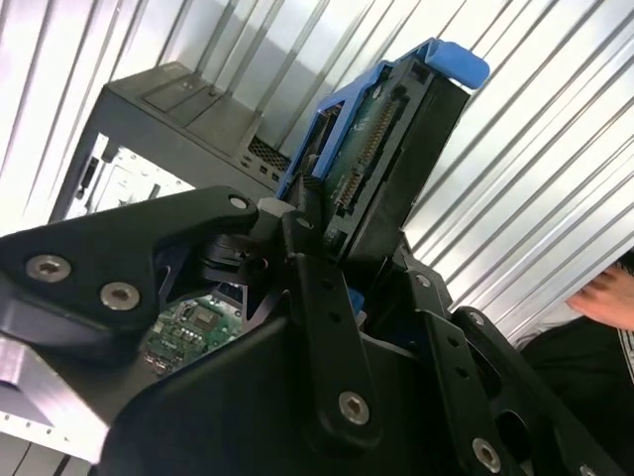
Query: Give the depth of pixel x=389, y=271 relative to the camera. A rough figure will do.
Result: 5 inches.
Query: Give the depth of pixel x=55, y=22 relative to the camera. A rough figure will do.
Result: 17 inches.
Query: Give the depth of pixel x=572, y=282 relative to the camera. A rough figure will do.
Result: 23 inches.
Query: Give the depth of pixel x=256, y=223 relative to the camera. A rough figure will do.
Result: 4 inches.
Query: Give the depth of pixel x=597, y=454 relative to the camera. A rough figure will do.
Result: 3 inches.
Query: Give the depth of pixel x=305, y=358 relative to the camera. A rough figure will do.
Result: 3 inches.
